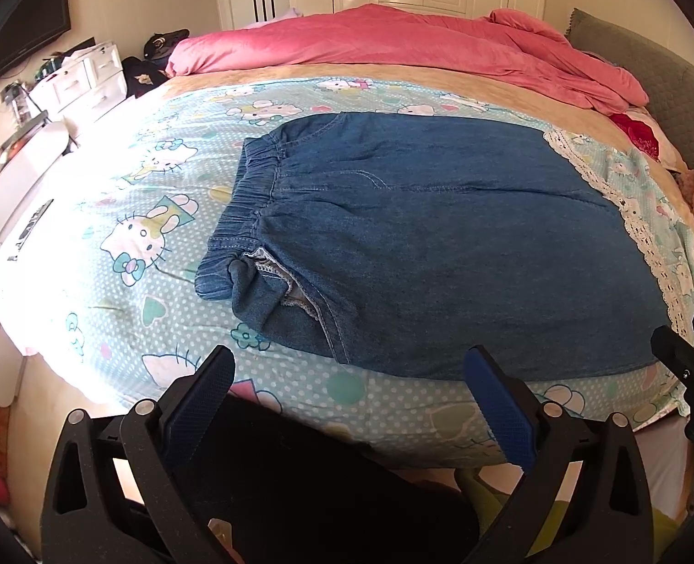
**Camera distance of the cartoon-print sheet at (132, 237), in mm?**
224 millimeters

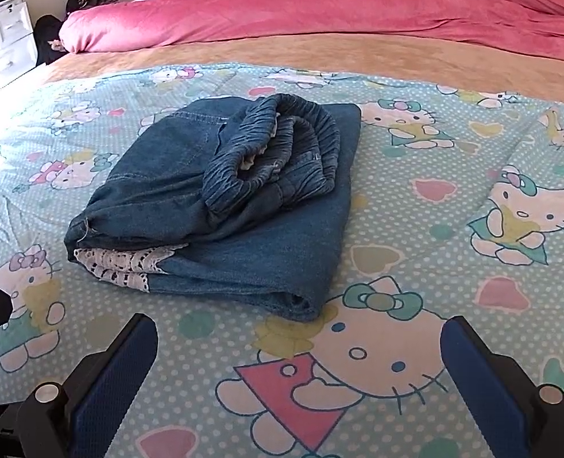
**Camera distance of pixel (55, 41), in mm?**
1424 millimeters

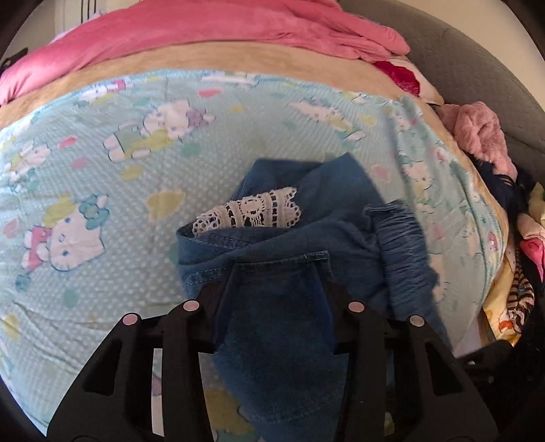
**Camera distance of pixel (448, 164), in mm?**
354 millimeters

